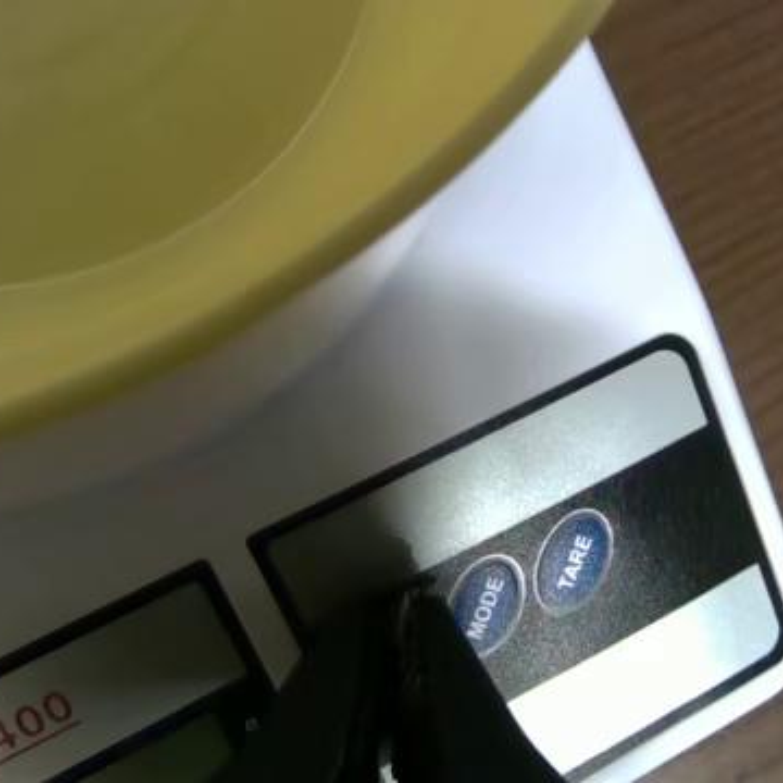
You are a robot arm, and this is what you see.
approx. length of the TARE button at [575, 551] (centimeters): 1.6
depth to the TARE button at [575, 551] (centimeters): 10.0
